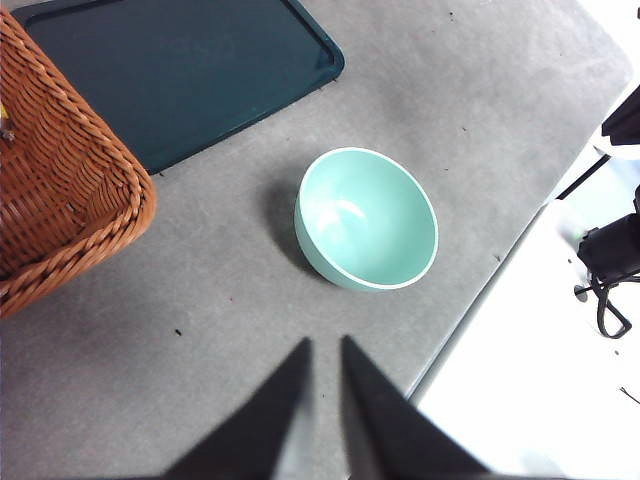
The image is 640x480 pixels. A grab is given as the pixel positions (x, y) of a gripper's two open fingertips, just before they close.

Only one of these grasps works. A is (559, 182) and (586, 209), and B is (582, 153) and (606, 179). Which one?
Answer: B

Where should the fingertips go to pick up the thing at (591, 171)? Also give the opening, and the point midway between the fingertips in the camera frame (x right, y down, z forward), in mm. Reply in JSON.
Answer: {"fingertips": [[581, 162], [595, 180]], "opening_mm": 30, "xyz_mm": [342, -91, 599]}

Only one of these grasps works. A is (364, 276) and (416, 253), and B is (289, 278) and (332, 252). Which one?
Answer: B

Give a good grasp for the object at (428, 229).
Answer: [[352, 237], [435, 291]]

